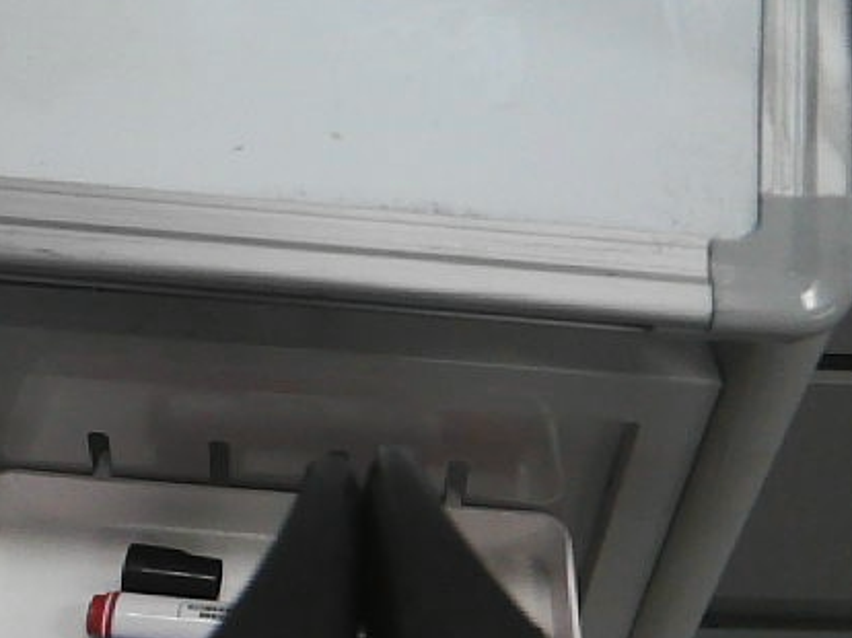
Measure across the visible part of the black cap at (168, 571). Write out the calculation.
Actual span ≈ 3.3 cm
Edge pixels: (122, 567), (220, 576)
Span in pixels = sqrt((220 - 122)^2 + (576 - 567)^2) = 98 px
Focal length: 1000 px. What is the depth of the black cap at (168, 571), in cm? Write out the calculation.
Distance = focal length * actual span / span in pixels = 1000 * 3.3 / 98 = 33.7 cm
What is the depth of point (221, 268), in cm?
22.2
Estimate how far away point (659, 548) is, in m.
0.336
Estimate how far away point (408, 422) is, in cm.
31.6
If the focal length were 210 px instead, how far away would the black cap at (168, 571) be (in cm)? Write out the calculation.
Distance = focal length * actual span / span in pixels = 210 * 3.3 / 98 = 7.1 cm
